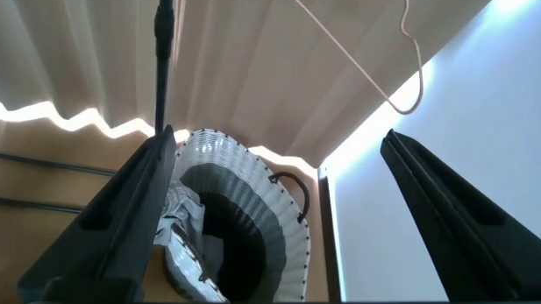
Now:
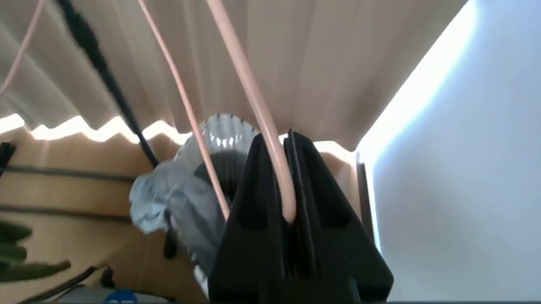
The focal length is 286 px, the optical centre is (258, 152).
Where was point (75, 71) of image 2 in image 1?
[70, 54]
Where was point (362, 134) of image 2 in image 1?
[326, 154]
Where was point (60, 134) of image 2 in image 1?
[21, 117]
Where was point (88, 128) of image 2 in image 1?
[58, 115]
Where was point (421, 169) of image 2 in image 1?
[380, 185]
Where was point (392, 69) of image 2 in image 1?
[361, 103]
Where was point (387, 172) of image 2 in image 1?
[349, 188]
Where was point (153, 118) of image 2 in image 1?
[132, 115]
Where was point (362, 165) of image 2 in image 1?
[324, 180]
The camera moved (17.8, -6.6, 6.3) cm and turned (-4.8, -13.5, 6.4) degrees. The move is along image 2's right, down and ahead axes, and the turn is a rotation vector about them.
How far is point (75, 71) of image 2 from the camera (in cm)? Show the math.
Same point in image 1: (70, 54)
Lens distortion: small
Without the rotation = (70, 54) rotated by (4.8, 13.5, -6.4) degrees = (142, 56)
Shift in x = 142 - 75 = 67 px
Pixels from centre = 142 - 258 = -116 px
Depth = (focal length · move right - pixels from centre · move ahead) / shift = (286 · 17.8 - (-116) · 6.3) / 67 = (5090.8 - (-730.8)) / 67 = 5821.6 / 67 = 86.9 cm
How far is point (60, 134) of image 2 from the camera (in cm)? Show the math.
Same point in image 1: (21, 117)
Lens distortion: small
Without the rotation = (21, 117) rotated by (4.8, 13.5, -6.4) degrees = (113, 119)
Shift in x = 113 - 60 = 53 px
Pixels from centre = 113 - 258 = -145 px
Depth = (focal length · move right - pixels from centre · move ahead) / shift = (286 · 17.8 - (-145) · 6.3) / 53 = (5090.8 - (-913.5)) / 53 = 6004.3 / 53 = 113.3 cm
